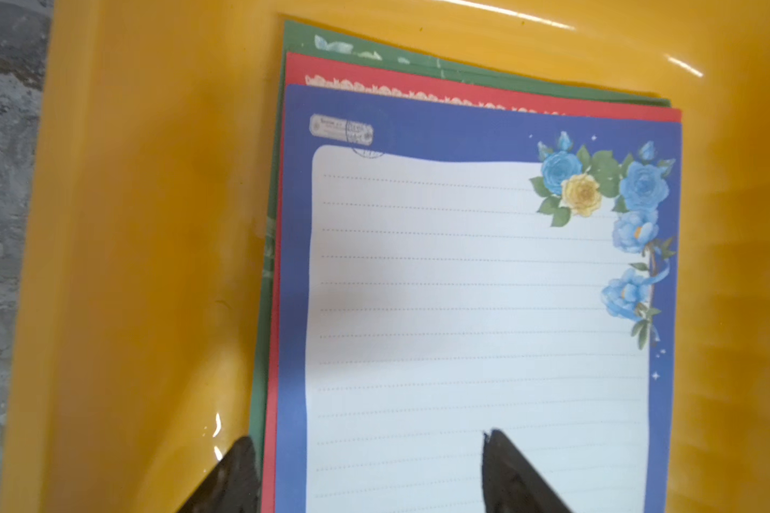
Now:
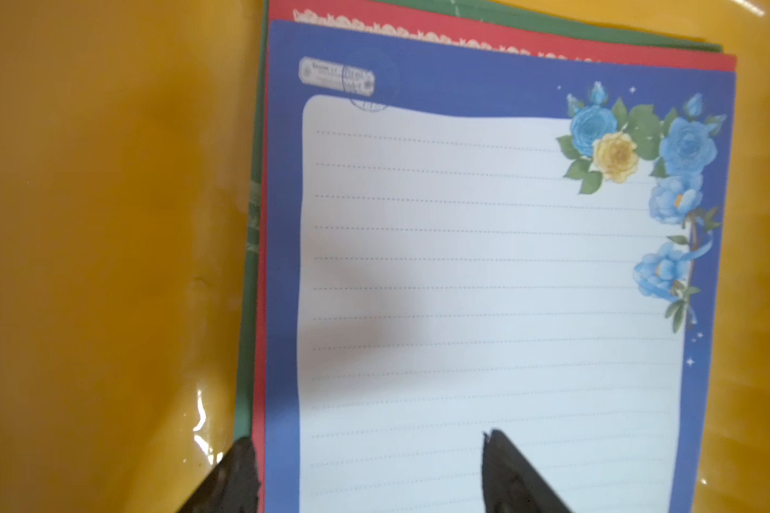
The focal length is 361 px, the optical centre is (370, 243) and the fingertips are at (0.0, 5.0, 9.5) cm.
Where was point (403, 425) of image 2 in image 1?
[400, 433]
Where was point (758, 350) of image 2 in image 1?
[715, 365]
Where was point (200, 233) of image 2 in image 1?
[223, 261]
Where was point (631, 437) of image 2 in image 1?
[606, 445]
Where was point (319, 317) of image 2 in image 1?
[324, 335]
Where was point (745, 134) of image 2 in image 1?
[692, 176]
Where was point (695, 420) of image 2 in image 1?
[662, 429]
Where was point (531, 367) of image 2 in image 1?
[514, 380]
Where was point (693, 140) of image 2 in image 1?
[648, 180]
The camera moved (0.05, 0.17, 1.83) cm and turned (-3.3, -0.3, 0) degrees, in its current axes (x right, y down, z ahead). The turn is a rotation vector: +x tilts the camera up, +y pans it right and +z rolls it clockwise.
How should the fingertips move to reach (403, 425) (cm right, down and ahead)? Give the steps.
Match in image 1: (400, 433)
Lens distortion: small
With the camera's turn undone = (400, 433) rotated by (3.3, 0.3, 0) degrees = (401, 407)
Parallax in y = 407 − 425 = -18 px
Pixels from centre = 407 − 243 = 164 px
Depth = (focal length × move down − pixels from centre × move ahead) ÷ parallax = (361 × 0.17 − 164 × 1.83) ÷ (-18) = (61.37 − 300.12) ÷ (-18) = -238.75 ÷ (-18) = 13.3 cm
Right of the camera ≈ 1.2 cm
Down from the camera ≈ 6.3 cm
From the fingertips = (right, down, depth) − fingertips = (1.2, 6.3, 13.3) − (0.0, 5.0, 9.5) = (1.2, 1.3, 3.8) cm
Is that point where the fingertips would close? no
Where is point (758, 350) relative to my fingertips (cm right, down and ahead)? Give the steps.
Match in image 1: (715, 365)
Lens distortion: small
With the camera's turn undone = (715, 365) rotated by (3.3, 0.3, 0) degrees = (713, 343)
Parallax in x = 713 − 758 = -45 px
Pixels from centre = 713 − 370 = 343 px
Depth = (focal length × move right − pixels from centre × move ahead) ÷ parallax = (361 × 0.05 − 343 × 1.83) ÷ (-45) = (18.05 − 627.69) ÷ (-45) = -609.64 ÷ (-45) = 13.5 cm
Right of the camera ≈ 14.6 cm
Down from the camera ≈ 3.7 cm
From the fingertips = (right, down, depth) − fingertips = (14.6, 3.7, 13.5) − (0.0, 5.0, 9.5) = (14.6, -1.3, 4.0) cm
Is that point where the fingertips would close? no
